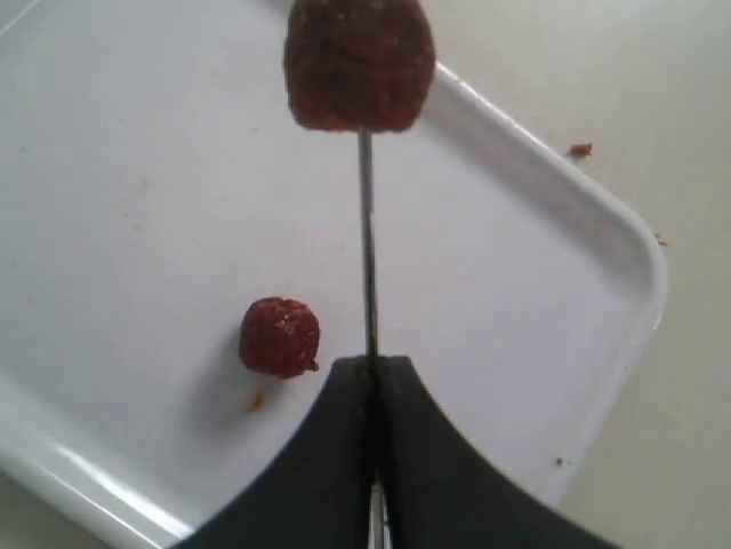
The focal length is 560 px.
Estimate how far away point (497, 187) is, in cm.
22.2
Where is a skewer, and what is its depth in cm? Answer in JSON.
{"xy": [366, 229], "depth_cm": 20.8}
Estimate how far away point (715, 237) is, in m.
0.239
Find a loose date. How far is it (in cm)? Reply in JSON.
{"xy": [280, 336], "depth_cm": 17.4}
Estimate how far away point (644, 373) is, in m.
0.223
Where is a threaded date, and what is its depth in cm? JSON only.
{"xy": [360, 63], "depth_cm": 9.3}
